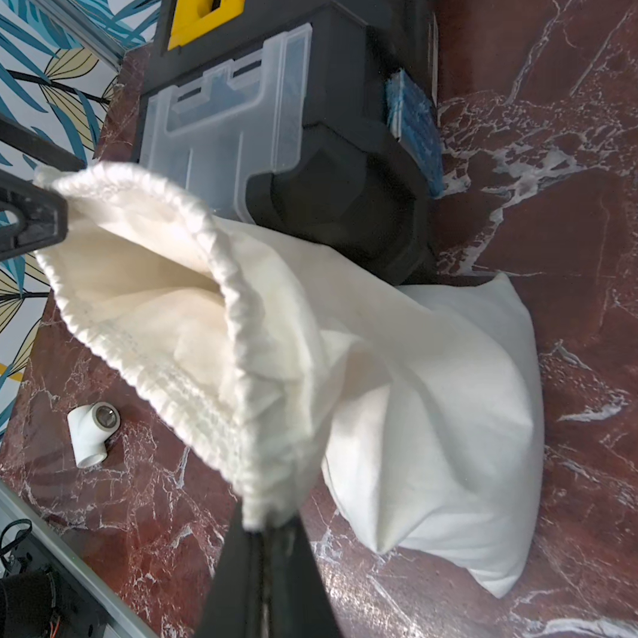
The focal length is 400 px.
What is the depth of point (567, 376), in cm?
26.6
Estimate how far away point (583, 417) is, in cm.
25.6
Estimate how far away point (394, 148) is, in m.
0.21
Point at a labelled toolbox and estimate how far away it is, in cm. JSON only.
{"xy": [295, 18], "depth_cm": 22.9}
